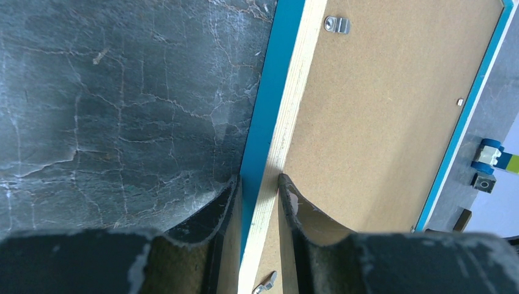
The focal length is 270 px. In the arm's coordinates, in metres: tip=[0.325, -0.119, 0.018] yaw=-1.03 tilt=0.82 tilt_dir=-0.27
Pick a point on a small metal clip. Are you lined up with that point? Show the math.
Small metal clip: pixel (338, 24)
Spot straight below the gripper: (260, 180)
Error right in the image ≈ 0.055 m
Error up in the image ≈ 0.082 m
Image right, in the arm's axes = (cos(yaw), sin(yaw)) = (cos(-1.03), sin(-1.03)) = (0.515, -0.857)
Image up, in the arm's axes = (-sin(yaw), cos(yaw)) = (0.857, 0.515)
Move = error right · image right + error up · image up = 0.055 · (0.515, -0.857) + 0.082 · (0.857, 0.515) = (0.099, -0.005) m
New position = tip + move = (0.325, -0.119) + (0.099, -0.005) = (0.424, -0.124) m
Length of the move = √(0.099² + (-0.005)²) = 0.099 m
Lined up (within 0.02 m)? 0.099 ≥ 0.02, so no
